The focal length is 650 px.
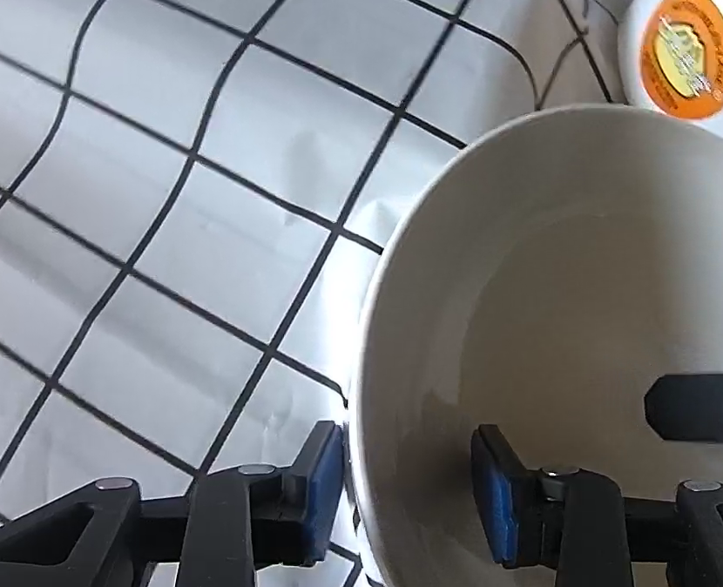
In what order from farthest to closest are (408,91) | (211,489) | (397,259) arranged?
(408,91) → (397,259) → (211,489)

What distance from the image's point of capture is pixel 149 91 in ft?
0.596

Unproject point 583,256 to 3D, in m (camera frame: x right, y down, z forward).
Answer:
(0.059, -0.010, 0.167)

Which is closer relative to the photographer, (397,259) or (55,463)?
(397,259)

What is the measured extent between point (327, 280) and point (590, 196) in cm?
7.6

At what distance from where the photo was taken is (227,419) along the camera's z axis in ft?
0.567

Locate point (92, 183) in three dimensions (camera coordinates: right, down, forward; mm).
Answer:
(-83, -34, 188)

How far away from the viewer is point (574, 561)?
73mm

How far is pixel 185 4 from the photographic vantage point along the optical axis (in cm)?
17.8

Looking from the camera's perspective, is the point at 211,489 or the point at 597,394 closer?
the point at 211,489

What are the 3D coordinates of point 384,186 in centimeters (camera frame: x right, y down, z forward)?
(0.6, -3.0, 18.1)

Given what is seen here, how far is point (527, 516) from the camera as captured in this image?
10.0 centimetres

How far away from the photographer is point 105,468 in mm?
162

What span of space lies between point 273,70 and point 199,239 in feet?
0.175

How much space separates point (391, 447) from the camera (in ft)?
0.411

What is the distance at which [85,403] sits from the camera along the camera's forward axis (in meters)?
0.167

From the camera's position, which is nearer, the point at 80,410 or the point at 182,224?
the point at 80,410

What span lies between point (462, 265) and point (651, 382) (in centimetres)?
7.1

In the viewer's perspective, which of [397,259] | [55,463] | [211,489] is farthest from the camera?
[55,463]

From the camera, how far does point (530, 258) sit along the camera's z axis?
16.2 centimetres

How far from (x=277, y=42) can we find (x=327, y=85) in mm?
21

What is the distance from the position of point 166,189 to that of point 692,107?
17.6 centimetres

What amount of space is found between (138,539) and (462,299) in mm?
93
